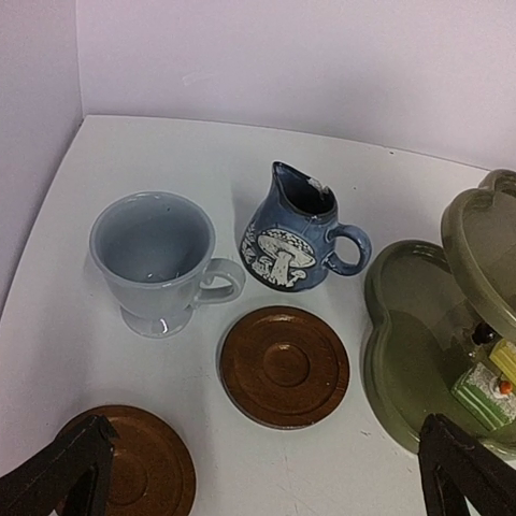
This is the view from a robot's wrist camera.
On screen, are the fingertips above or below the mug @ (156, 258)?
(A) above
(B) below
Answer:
(B) below
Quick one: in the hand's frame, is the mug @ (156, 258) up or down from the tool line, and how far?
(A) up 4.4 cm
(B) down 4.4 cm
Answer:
(B) down 4.4 cm
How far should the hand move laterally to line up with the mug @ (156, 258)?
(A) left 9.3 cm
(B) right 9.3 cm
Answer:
(A) left 9.3 cm
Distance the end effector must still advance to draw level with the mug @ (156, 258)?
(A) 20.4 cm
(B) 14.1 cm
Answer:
(A) 20.4 cm
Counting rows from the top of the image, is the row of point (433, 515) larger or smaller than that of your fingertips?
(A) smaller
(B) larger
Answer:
(B) larger
